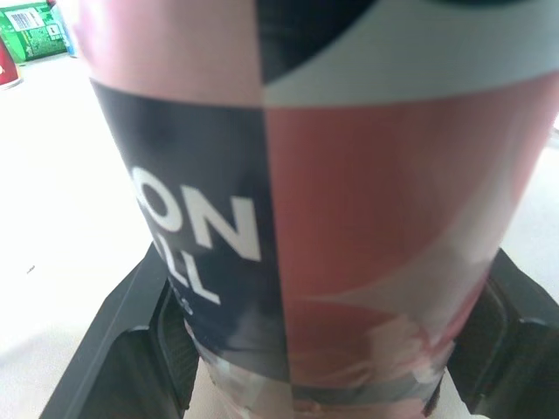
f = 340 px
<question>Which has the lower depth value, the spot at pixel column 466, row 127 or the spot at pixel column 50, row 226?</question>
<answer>I'd say the spot at pixel column 466, row 127.</answer>
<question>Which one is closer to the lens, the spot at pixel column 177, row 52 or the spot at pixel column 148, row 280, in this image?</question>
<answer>The spot at pixel column 177, row 52 is nearer.</answer>
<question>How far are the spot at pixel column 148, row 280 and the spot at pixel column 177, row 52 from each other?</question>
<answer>43 millimeters</answer>
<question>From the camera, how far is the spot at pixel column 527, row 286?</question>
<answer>About 62 millimeters from the camera.</answer>
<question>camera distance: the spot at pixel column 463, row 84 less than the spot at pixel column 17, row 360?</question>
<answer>Yes.</answer>
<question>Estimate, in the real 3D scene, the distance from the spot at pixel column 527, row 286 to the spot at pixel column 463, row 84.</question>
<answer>Close to 43 millimeters.</answer>
